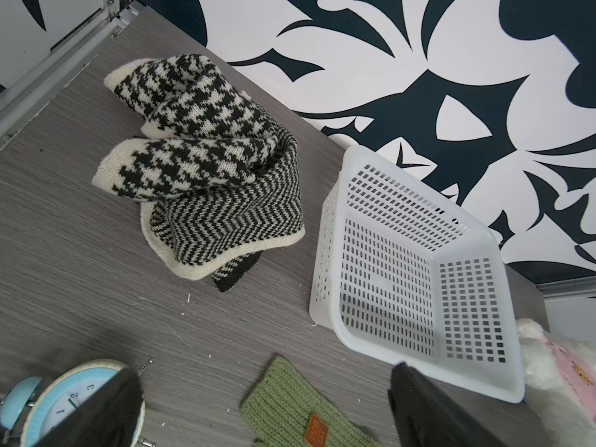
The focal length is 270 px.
(1) I need to know whether the small brown tag is less than 22cm from the hand's fingertips. True or false?
Solution: false
(2) Q: lateral offset of the fabric located at [211, 172] from the end effector's fingertips. Roughly is fine.
Solution: left: 4cm
(3) Tell me how much farther the gripper must advance to line up with the fabric located at [211, 172]. Roughly is fine.
Solution: 18cm
